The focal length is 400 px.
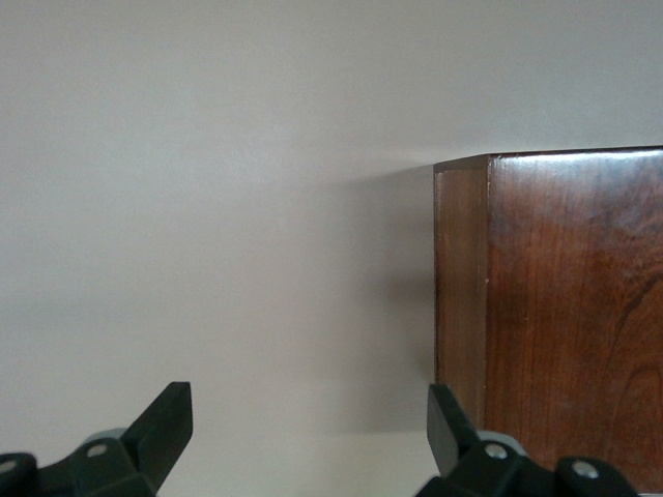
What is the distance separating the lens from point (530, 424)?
39.1 centimetres

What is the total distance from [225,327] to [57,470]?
51.2 cm

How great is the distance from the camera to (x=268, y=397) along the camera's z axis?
62.3 cm

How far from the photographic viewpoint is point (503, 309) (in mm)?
372

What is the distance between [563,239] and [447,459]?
0.978ft

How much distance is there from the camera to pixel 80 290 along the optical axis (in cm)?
59.8

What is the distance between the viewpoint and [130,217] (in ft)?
1.90

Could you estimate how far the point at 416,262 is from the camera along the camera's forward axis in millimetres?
584

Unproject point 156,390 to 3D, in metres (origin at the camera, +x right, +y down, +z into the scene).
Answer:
(-0.278, 0.216, 0.623)

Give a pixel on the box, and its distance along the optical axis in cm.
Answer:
(571, 310), 37.1 cm

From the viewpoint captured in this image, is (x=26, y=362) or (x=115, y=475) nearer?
(x=115, y=475)

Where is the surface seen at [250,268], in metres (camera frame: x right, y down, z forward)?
(-0.124, 0.023, 0.589)

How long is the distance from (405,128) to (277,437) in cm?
50.8

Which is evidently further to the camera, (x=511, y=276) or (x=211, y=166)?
(x=211, y=166)

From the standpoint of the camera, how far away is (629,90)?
541 mm

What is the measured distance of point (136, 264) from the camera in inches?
23.23

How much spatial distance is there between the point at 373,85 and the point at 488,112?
0.16 m

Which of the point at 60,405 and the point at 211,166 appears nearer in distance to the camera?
the point at 211,166
